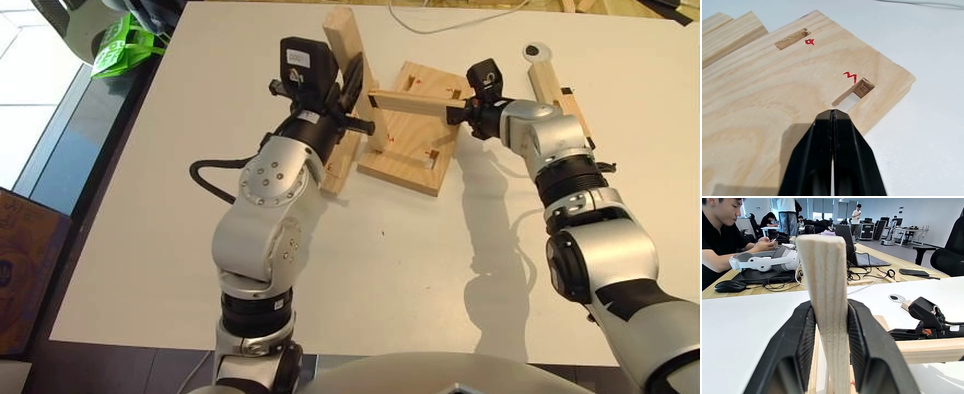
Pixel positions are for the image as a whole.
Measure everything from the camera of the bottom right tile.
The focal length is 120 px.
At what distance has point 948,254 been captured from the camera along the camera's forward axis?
1175 mm

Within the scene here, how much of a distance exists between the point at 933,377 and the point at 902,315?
6.59 inches

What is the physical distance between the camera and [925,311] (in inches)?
7.26

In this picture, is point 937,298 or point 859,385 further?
point 937,298

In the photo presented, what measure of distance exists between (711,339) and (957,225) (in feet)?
6.16

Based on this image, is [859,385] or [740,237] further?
[740,237]

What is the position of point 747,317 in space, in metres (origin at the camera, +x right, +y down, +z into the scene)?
(-0.193, 0.042, 0.284)

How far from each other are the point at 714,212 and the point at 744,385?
897mm

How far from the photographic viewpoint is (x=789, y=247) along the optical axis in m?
0.53

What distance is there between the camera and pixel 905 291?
1.554ft

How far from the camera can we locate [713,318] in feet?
0.88

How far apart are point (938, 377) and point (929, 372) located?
1.4cm

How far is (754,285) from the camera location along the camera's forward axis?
45.0 centimetres

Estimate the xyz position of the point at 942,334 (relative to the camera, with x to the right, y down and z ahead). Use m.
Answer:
(0.163, 0.052, 0.183)

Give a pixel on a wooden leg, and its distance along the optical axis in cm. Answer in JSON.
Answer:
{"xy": [820, 267], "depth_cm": 6.8}

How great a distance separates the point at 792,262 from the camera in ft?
1.72

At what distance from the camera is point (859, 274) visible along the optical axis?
566 mm

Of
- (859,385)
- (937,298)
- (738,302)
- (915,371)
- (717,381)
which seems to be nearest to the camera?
(859,385)
